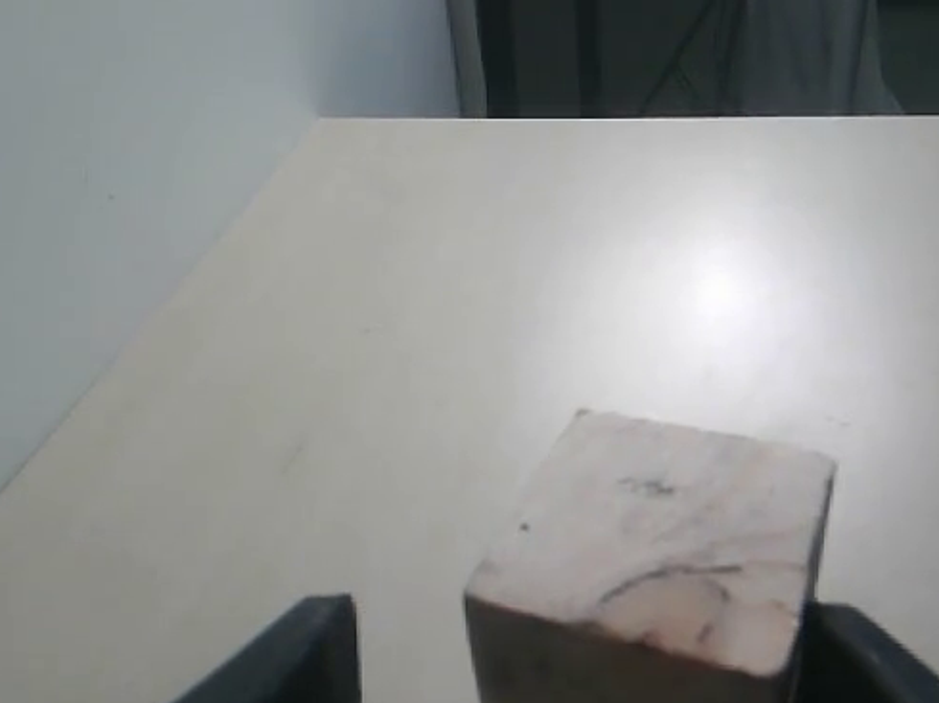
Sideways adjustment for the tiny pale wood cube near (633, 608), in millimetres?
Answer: 5 millimeters to the right
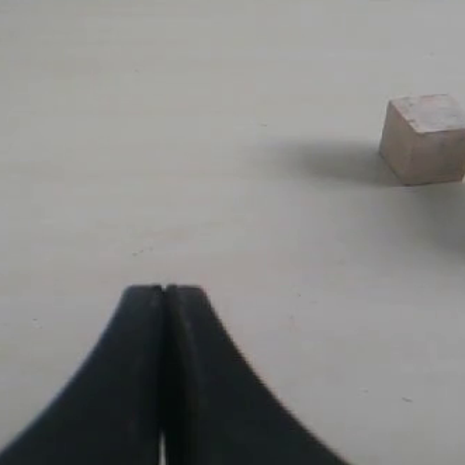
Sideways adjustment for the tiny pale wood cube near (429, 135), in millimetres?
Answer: 154 millimeters to the right
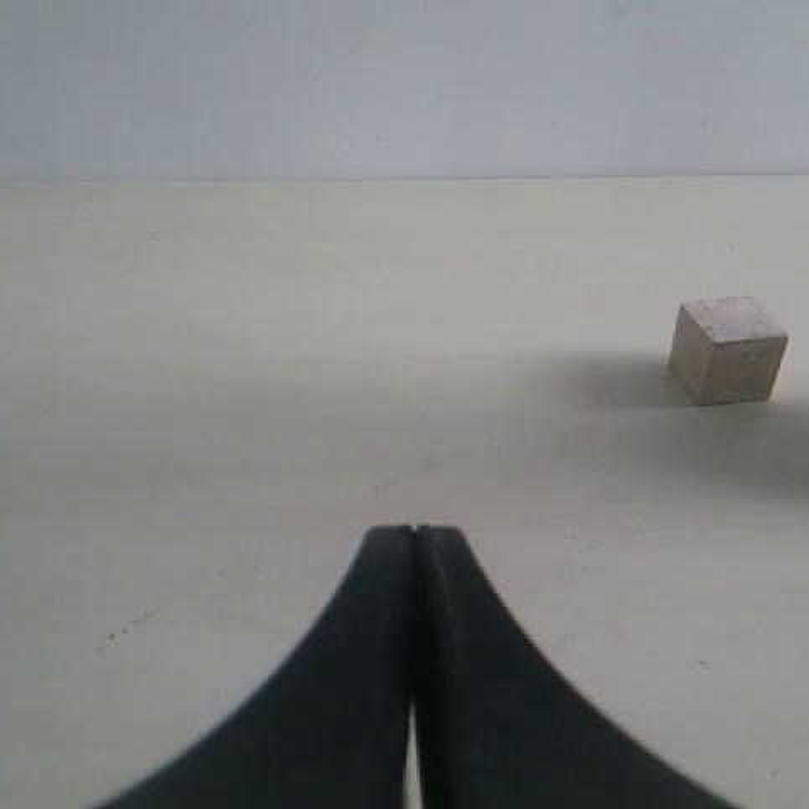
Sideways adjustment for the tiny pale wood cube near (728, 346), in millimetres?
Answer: 153 millimeters to the right
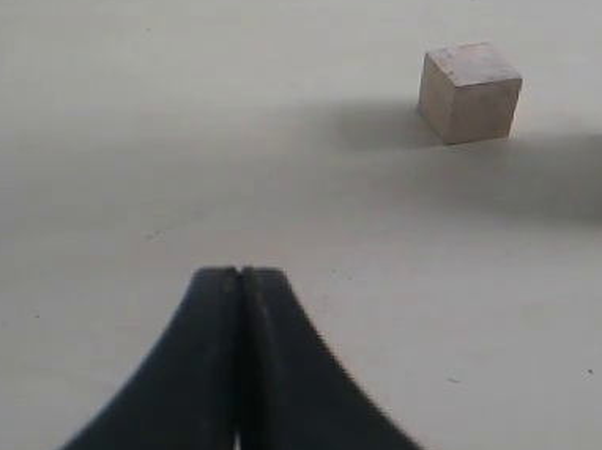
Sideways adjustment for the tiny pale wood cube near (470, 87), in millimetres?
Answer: 122 millimeters to the right
